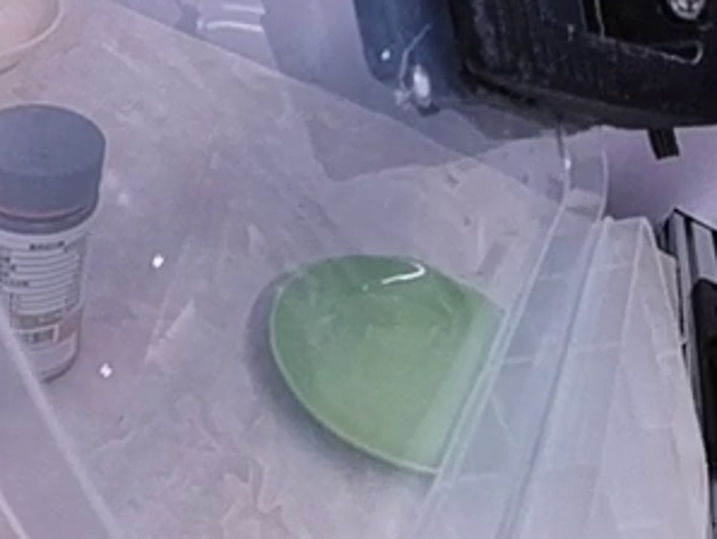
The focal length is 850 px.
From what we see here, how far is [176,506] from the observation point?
32.1 cm

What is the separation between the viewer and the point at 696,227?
0.713 m

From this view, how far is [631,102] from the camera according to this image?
12.3 cm

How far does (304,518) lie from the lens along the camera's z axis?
0.340 metres

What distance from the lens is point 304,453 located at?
0.363 meters

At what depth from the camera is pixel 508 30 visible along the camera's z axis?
10.4 centimetres

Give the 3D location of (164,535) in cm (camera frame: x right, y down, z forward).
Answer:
(-7.6, 9.9, 30.9)

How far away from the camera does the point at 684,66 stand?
0.130 meters

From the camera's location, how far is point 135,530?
0.306 metres

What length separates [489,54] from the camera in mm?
103
